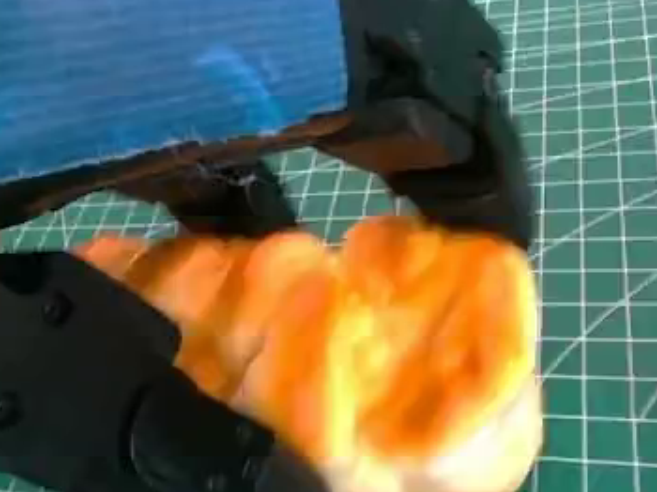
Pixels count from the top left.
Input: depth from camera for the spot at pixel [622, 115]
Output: About 20.0cm
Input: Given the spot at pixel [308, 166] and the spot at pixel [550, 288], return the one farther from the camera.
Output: The spot at pixel [308, 166]
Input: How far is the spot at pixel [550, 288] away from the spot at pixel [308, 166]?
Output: About 8.3cm
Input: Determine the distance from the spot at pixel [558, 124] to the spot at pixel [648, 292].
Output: About 5.9cm
